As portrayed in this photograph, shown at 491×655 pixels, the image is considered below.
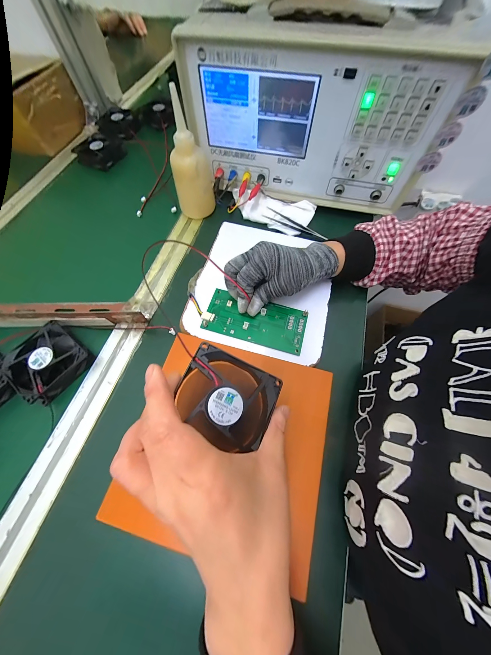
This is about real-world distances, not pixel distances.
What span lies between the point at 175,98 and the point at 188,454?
1.290 feet

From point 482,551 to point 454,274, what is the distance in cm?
27.7

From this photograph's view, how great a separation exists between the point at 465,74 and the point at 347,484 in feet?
1.449

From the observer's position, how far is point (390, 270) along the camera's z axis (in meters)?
0.303

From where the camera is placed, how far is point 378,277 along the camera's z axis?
1.029 feet

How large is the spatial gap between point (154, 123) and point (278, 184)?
407mm

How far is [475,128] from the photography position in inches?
13.95

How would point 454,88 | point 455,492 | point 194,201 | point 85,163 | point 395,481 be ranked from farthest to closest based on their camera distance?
point 85,163, point 194,201, point 454,88, point 395,481, point 455,492

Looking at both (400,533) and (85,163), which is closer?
(400,533)

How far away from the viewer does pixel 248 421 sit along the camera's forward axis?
19.7 centimetres

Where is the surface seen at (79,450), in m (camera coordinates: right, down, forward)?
(-0.190, 0.140, 0.255)

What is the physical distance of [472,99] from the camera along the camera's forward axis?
0.245m

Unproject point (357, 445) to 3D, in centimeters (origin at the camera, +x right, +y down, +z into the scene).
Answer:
(11.0, 11.5, 21.9)

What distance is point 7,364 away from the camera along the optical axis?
0.914ft

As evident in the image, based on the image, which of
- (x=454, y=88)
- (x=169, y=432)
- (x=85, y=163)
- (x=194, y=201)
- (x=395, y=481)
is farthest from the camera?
(x=85, y=163)

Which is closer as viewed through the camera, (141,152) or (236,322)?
(236,322)

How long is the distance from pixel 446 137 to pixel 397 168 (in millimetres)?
55

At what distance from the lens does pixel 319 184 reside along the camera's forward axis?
415mm

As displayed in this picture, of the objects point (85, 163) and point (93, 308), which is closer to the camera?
point (93, 308)

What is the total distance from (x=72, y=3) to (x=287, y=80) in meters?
0.494

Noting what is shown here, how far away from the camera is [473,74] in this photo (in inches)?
9.35

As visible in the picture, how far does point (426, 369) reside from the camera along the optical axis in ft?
0.642

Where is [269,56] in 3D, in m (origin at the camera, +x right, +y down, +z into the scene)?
(0.028, -0.318, 0.262)
